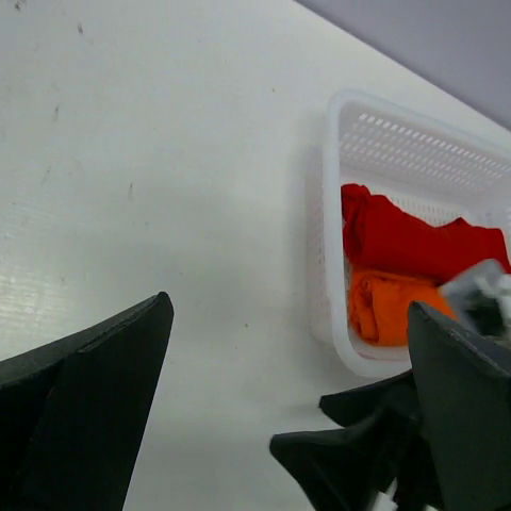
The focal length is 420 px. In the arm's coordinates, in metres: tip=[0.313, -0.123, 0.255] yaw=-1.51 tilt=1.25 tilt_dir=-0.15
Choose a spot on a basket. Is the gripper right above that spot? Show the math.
Basket: pixel (438, 170)
Going straight down, the gripper lands at: (141, 352)
Gap right in the image ≈ 0.315 m
Gap up in the image ≈ 0.239 m
Image right, in the arm's axes = (cos(yaw), sin(yaw)) = (cos(-1.51), sin(-1.51)) = (0.061, -0.998)
Image up, in the arm's axes = (-sin(yaw), cos(yaw)) = (0.998, 0.061)
Move = gap right × image right + gap up × image up = 0.315 × (0.061, -0.998) + 0.239 × (0.998, 0.061) = (0.258, -0.300) m
Target = tip + move = (0.313, -0.123) + (0.258, -0.300) = (0.571, -0.423) m
Distance to move = √(0.258² + (-0.300)²) = 0.396 m
Lined up (within 0.02 m)? 0.396 ≥ 0.02, so no
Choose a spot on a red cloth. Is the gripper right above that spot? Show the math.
Red cloth: pixel (388, 240)
Going straight down, the gripper lands at: (141, 352)
Gap right in the image ≈ 0.221 m
Gap up in the image ≈ 0.126 m
Image right, in the arm's axes = (cos(yaw), sin(yaw)) = (cos(-1.51), sin(-1.51)) = (0.061, -0.998)
Image up, in the arm's axes = (-sin(yaw), cos(yaw)) = (0.998, 0.061)
Move = gap right × image right + gap up × image up = 0.221 × (0.061, -0.998) + 0.126 × (0.998, 0.061) = (0.139, -0.213) m
Target = tip + move = (0.313, -0.123) + (0.139, -0.213) = (0.452, -0.336) m
Distance to move = √(0.139² + (-0.213)²) = 0.254 m
Lined up (within 0.02 m)? 0.254 ≥ 0.02, so no
